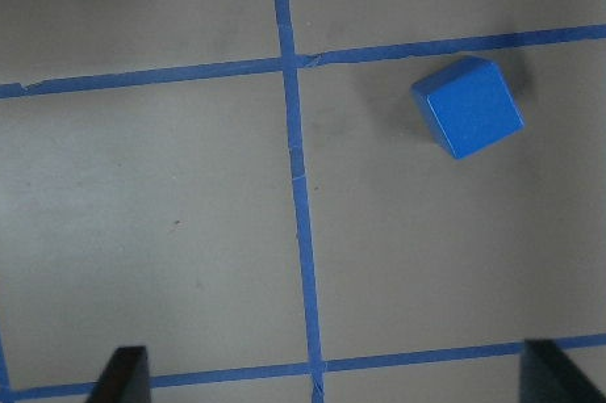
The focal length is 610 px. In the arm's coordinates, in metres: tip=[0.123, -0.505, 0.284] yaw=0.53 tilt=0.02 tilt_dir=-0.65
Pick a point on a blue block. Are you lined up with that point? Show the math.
Blue block: pixel (464, 100)
Spot straight below the gripper: (299, 163)
Offset right in the image ≈ 0.104 m
Offset up in the image ≈ 0.048 m
Image right, in the arm's axes = (cos(yaw), sin(yaw)) = (cos(0.53), sin(0.53)) = (0.863, 0.506)
Image up, in the arm's axes = (-sin(yaw), cos(yaw)) = (-0.506, 0.863)
Move = offset right * image right + offset up * image up = 0.104 * (0.863, 0.506) + 0.048 * (-0.506, 0.863) = (0.065, 0.094) m
Goal = tip + move = (0.123, -0.505) + (0.065, 0.094) = (0.188, -0.411) m
Length of the move = sqrt(0.065^2 + 0.094^2) = 0.114 m
Lined up (within 0.02 m)? 0.114 >= 0.02, so no
